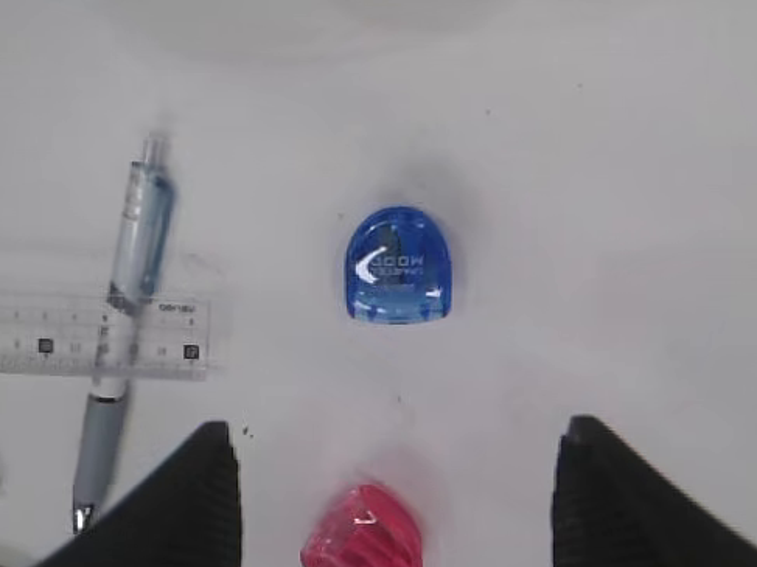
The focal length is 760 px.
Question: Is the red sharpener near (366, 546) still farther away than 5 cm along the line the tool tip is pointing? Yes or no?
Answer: yes

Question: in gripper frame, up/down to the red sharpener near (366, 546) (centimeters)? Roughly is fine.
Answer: 12 cm down

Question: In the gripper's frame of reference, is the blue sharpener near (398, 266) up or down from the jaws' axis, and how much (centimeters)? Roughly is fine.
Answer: 3 cm down

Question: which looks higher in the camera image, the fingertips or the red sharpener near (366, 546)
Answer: the fingertips

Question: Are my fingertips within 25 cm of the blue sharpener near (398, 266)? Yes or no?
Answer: yes

